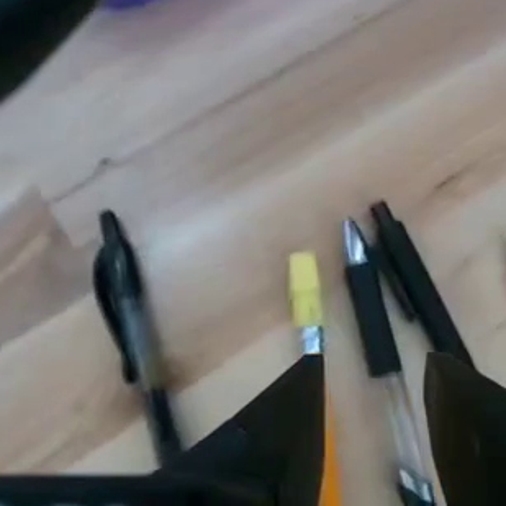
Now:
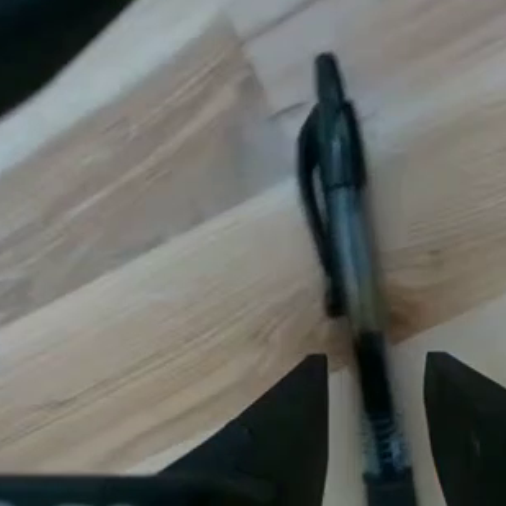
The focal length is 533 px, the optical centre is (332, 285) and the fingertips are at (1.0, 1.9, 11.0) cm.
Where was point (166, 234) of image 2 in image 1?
[1, 342]
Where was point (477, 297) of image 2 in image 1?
[224, 356]
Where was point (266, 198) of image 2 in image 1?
[74, 308]
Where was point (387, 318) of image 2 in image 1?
[166, 380]
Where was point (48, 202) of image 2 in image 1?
out of view
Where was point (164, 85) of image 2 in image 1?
out of view
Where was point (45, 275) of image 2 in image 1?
out of view
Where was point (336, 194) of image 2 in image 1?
[122, 300]
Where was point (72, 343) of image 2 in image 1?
out of view
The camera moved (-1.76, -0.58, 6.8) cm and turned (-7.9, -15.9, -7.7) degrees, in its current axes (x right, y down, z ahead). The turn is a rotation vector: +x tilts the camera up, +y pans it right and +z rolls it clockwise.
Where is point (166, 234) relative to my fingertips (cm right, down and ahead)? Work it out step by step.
In image 1: (1, 342)
Lens distortion: small, but the point shifts too little to triangulate reliably
Estimated depth: about 12.1 cm
Right of the camera = (x - centre x) * depth / focal length = (166 - 332) * 12.1 / 533 = -3.8 cm
Down from the camera = (y - centre y) * depth / focal length = (234 - 285) * 12.1 / 533 = -1.2 cm
From the fingertips = (right, down, depth) - fingertips = (-3.8, -1.2, 12.1) - (1.0, 1.9, 11.0) = (-4.8, -3.1, 1.1) cm
Would the fingertips close on that exact spot? no
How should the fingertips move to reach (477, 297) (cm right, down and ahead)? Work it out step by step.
In image 1: (224, 356)
Lens distortion: small
With the camera's turn undone = (224, 356) rotated by (7.9, 15.9, 7.7) degrees = (370, 276)
Parallax in x = 370 - 477 = -107 px
Pixels from centre = 370 - 332 = 38 px
Depth = (focal length * move right - pixels from centre * move ahead) / parallax = (533 * (-1.76) - 38 * 6.8) / (-107) = (-938.08 - 258.4) / (-107) = -1196.48 / (-107) = 11.2 cm
Right of the camera = (x - centre x) * depth / focal length = (477 - 332) * 11.2 / 533 = 3.0 cm
Down from the camera = (y - centre y) * depth / focal length = (297 - 285) * 11.2 / 533 = 0.3 cm
From the fingertips = (right, down, depth) - fingertips = (3.0, 0.3, 11.2) - (1.0, 1.9, 11.0) = (2.0, -1.6, 0.2) cm
Would the fingertips close on that exact spot? maybe
